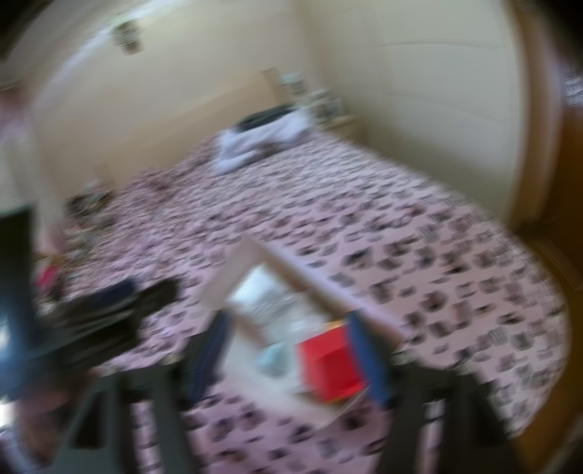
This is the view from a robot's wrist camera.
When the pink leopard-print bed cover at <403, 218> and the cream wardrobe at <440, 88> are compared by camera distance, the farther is the cream wardrobe.
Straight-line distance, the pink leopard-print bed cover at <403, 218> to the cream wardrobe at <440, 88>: 82.1 cm.
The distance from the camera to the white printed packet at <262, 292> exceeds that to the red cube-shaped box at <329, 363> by 10.2 cm.
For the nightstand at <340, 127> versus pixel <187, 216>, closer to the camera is pixel <187, 216>.
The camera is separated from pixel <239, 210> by 68.9 cm.
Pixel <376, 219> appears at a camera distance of 45.4 cm.
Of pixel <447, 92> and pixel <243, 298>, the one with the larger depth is pixel <447, 92>.
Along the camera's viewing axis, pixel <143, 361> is 36.0 cm out.
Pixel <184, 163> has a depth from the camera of 118.7 cm.
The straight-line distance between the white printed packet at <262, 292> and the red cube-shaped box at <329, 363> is 12.5 cm.
